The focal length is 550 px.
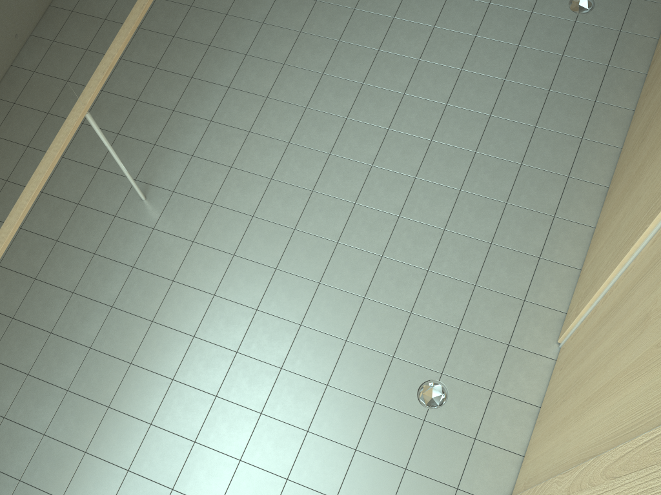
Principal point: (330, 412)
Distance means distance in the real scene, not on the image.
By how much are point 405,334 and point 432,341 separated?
18cm

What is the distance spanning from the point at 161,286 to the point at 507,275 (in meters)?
2.33

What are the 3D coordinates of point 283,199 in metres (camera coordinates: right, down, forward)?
(-0.33, -1.50, 3.87)

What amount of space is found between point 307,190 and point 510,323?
169cm

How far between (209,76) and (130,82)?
0.63 meters

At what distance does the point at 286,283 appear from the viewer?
369 centimetres

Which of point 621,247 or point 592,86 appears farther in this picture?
point 592,86

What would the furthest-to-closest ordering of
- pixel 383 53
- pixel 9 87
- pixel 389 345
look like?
pixel 9 87
pixel 383 53
pixel 389 345

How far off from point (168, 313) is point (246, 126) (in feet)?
5.13

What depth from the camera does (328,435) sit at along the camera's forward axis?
3397mm

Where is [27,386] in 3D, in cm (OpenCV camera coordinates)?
(-204, -17, 369)

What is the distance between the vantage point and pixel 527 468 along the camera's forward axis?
3009 mm

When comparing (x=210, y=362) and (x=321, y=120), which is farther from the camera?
(x=321, y=120)

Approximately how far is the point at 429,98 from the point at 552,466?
295cm

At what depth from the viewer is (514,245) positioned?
3604 millimetres

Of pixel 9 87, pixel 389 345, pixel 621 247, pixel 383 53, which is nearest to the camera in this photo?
pixel 621 247

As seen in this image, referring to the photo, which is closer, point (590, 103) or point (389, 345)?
point (389, 345)

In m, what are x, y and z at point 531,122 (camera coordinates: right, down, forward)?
(1.41, -2.02, 3.83)

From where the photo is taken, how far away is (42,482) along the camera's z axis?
3.50 metres

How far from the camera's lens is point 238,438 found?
3448 mm

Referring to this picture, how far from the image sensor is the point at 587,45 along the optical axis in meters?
3.95

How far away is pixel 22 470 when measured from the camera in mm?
3534

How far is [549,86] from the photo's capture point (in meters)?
3.90
